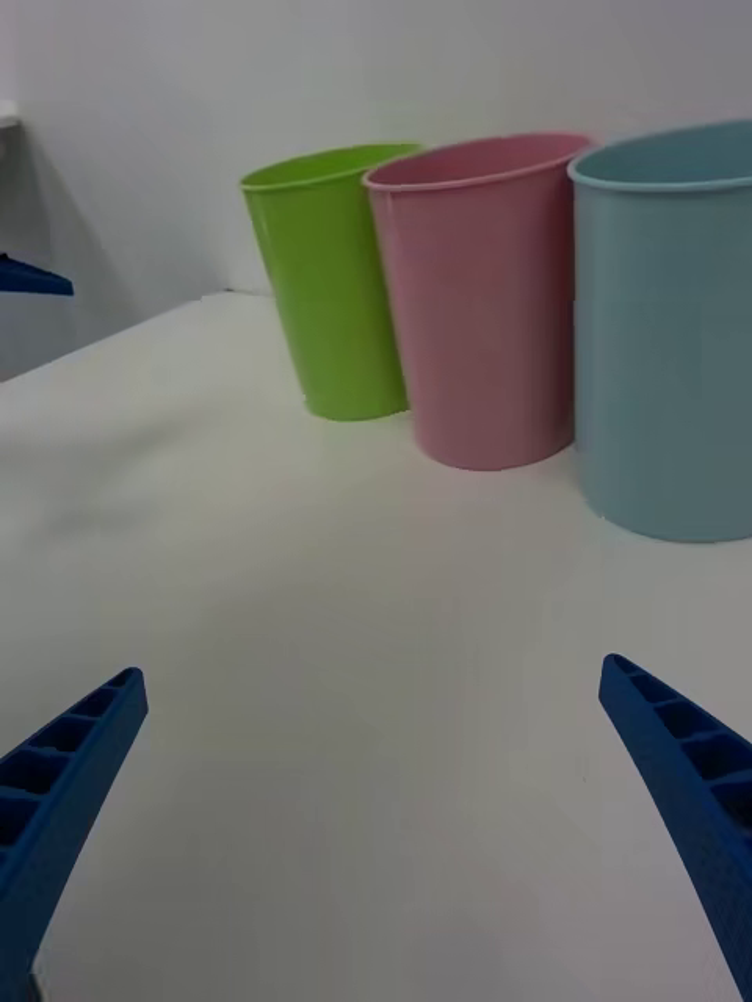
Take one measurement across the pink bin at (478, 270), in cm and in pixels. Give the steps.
Physical span: about 26.5 cm
Opposite edges: (472, 141), (538, 460)
Span in pixels = sqrt((538 - 472)^2 + (460 - 141)^2) = 326 px
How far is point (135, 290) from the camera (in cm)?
132.6
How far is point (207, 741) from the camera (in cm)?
34.9
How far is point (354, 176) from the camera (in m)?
0.477
